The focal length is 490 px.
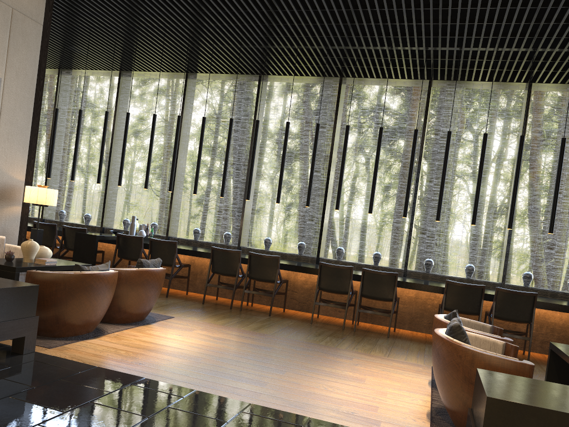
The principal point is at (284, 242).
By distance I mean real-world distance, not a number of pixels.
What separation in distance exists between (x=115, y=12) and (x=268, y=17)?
2.26 m

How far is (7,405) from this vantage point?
2714 mm

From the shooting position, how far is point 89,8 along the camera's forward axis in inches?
277

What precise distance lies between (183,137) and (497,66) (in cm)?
560

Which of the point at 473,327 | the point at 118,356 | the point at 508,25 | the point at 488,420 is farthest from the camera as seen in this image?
the point at 508,25

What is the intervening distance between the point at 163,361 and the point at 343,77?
245 inches

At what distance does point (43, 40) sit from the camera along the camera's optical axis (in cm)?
634

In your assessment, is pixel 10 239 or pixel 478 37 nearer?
pixel 10 239

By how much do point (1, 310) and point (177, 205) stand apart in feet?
20.2

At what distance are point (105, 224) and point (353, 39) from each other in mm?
5958

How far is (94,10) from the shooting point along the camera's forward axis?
22.9 feet

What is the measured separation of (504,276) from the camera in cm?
769

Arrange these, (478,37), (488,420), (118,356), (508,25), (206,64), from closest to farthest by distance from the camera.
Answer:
1. (488,420)
2. (118,356)
3. (508,25)
4. (478,37)
5. (206,64)

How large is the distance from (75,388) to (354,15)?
5.27 m

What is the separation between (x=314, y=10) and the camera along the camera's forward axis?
622 cm

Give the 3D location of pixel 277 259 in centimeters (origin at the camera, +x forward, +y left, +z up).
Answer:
(673, 10, -24)

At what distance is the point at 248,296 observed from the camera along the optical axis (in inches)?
288

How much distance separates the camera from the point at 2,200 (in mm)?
6053

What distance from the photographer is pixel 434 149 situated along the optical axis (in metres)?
8.09

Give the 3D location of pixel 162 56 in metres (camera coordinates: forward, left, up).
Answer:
(8.73, 2.17, 3.30)

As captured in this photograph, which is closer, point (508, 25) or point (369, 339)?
point (369, 339)

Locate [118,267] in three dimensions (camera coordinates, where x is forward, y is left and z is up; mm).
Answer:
(8361, 2829, -416)

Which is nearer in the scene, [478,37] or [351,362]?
[351,362]
